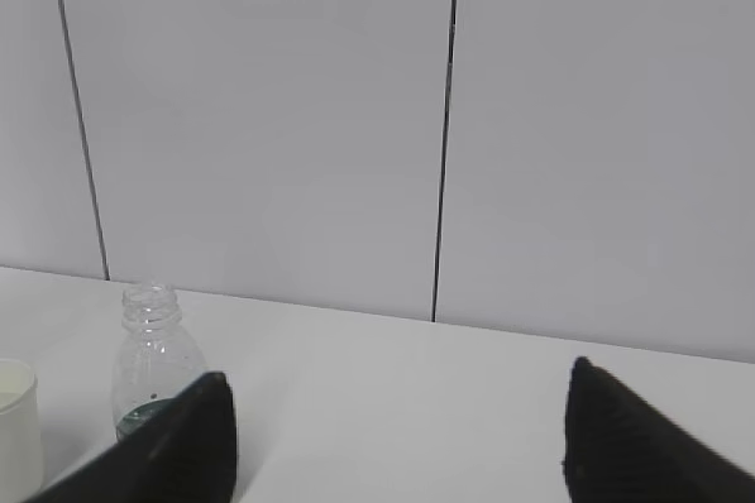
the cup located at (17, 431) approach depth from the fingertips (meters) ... 0.249
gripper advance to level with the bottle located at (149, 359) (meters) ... 0.220
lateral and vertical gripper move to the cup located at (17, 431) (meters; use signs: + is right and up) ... (-0.255, -0.194)
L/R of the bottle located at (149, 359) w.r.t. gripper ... left
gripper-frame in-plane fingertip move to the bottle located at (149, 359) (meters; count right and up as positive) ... (-0.145, -0.122)
